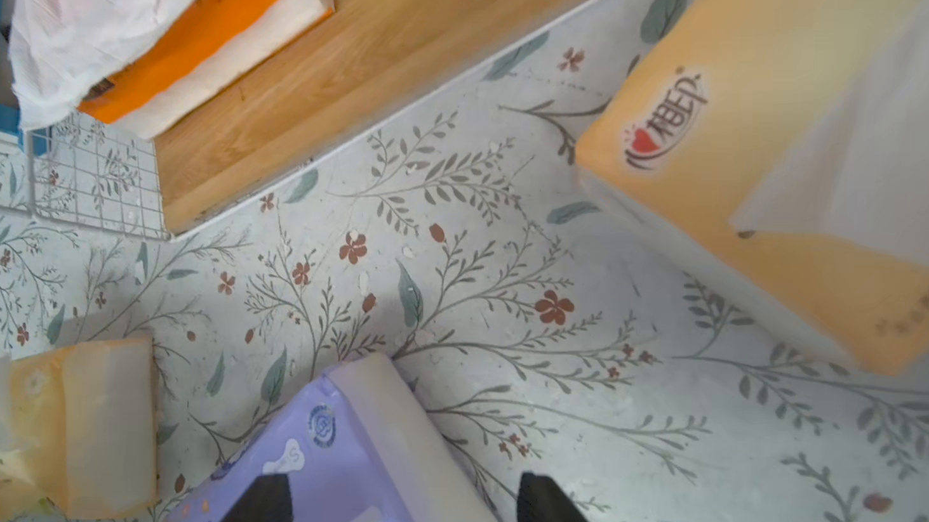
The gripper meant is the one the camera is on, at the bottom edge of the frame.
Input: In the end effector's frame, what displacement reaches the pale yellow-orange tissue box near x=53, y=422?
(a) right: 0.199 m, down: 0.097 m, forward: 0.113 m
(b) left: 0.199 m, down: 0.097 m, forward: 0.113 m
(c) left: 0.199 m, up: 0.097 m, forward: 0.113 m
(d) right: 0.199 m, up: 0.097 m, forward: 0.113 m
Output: (b) left: 0.199 m, down: 0.097 m, forward: 0.113 m
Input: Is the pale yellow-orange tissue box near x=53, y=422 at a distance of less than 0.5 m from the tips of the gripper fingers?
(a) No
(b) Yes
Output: (b) Yes
